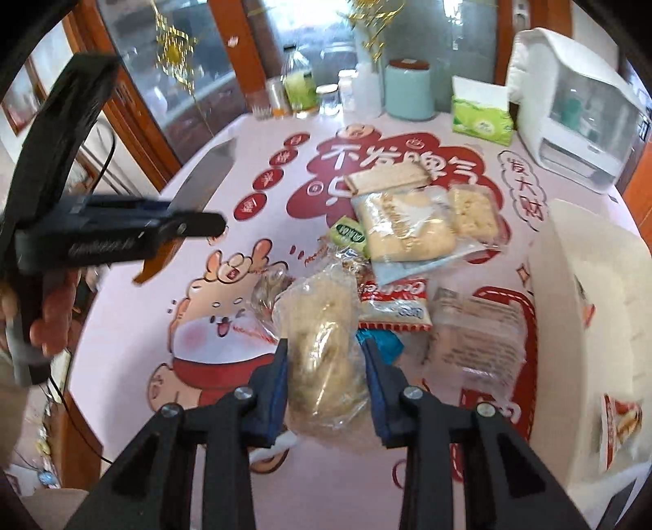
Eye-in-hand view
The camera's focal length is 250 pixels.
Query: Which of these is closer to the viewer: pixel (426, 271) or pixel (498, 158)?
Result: Pixel (426, 271)
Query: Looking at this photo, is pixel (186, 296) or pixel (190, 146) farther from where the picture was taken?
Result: Pixel (190, 146)
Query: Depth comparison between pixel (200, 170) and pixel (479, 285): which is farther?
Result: Pixel (479, 285)
